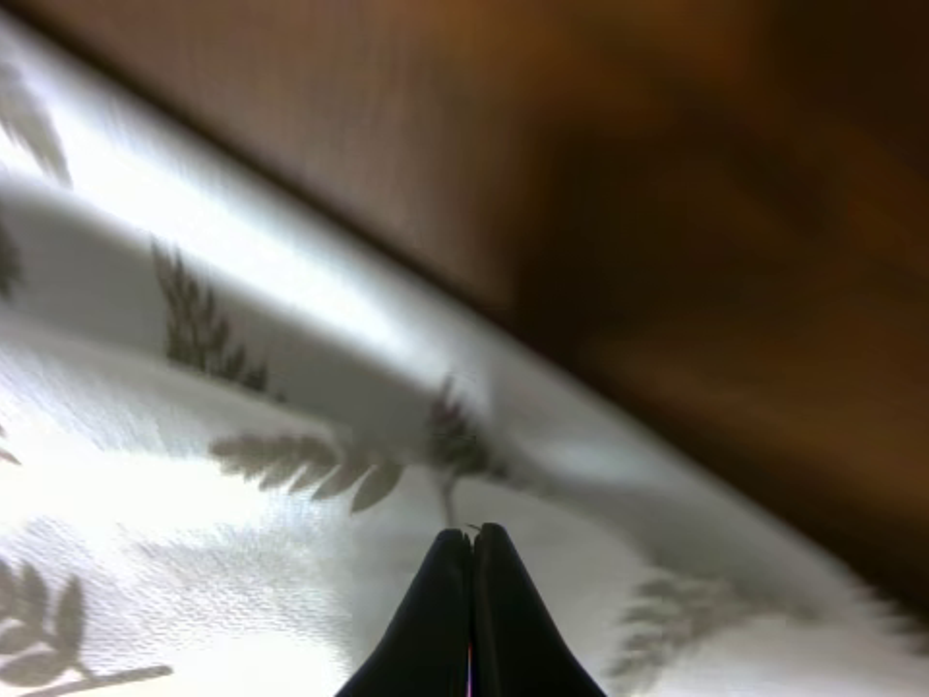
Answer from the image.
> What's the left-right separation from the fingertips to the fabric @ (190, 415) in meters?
Left 0.051m.
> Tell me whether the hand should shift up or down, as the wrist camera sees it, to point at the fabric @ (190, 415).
Up.
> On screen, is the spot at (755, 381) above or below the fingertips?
Above.
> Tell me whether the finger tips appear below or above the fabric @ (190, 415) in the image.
Below.
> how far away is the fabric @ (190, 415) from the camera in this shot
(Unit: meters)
About 0.114m.
